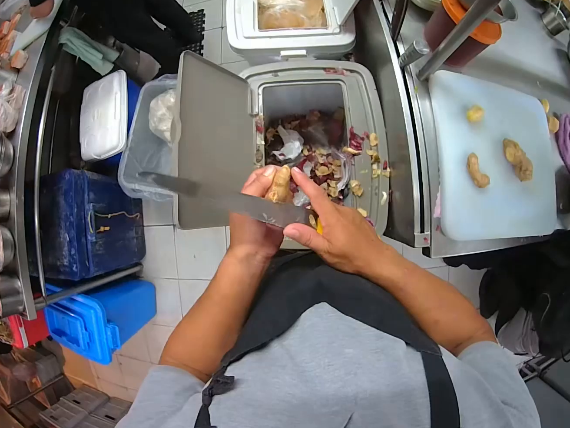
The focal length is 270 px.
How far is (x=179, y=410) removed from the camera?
0.644 ft

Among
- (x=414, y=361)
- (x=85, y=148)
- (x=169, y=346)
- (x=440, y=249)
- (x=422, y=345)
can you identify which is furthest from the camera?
(x=85, y=148)

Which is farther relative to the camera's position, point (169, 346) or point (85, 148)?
point (85, 148)

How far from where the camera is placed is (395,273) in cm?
31.8

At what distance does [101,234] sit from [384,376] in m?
1.21

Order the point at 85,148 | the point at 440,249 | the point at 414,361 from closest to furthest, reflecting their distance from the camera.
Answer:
1. the point at 414,361
2. the point at 440,249
3. the point at 85,148

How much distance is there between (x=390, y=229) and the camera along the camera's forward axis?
624 mm

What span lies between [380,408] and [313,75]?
70.6 centimetres

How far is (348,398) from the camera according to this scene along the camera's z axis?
0.574ft

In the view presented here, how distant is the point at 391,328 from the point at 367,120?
528 mm

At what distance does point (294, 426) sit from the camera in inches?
6.16

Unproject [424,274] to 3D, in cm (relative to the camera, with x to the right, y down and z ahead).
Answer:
(19.0, 8.1, 32.2)

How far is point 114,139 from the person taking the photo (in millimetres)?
1034

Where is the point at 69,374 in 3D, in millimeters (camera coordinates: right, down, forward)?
(-1836, 1428, 1429)

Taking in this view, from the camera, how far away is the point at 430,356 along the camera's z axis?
210mm

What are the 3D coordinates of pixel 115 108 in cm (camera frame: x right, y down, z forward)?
(-80.9, -51.5, 102.6)

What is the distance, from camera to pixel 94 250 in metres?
0.94

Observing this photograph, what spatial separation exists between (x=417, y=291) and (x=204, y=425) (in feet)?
0.96

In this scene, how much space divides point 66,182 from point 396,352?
1.23 meters

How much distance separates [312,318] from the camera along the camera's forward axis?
27.3cm

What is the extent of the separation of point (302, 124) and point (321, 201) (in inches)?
27.25

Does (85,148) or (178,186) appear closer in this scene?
(178,186)
